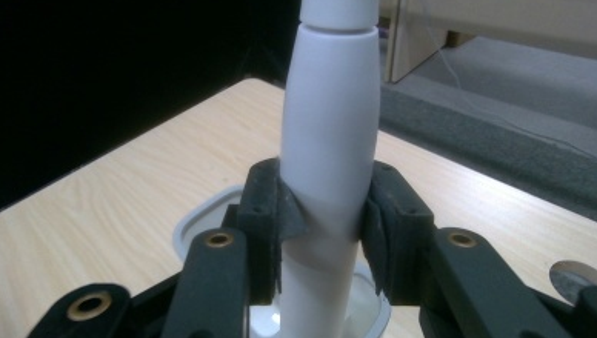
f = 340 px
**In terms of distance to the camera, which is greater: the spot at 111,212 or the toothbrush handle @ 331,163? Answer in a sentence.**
Seen from the camera, of the spot at 111,212 and the toothbrush handle @ 331,163 the further one is the spot at 111,212.

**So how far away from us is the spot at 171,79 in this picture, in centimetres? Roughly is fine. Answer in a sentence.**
Along the camera's viewing axis, the spot at 171,79 is 105 cm out.

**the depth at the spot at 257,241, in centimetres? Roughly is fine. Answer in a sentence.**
Relative to the camera, the spot at 257,241 sits at a depth of 7 cm.

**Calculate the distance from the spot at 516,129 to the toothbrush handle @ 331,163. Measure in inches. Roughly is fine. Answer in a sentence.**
From the spot at 516,129 to the toothbrush handle @ 331,163 it is 63 in.

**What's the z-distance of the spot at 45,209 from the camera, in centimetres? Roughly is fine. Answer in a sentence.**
Measured from the camera, the spot at 45,209 is 41 cm away.

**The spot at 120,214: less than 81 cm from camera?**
yep

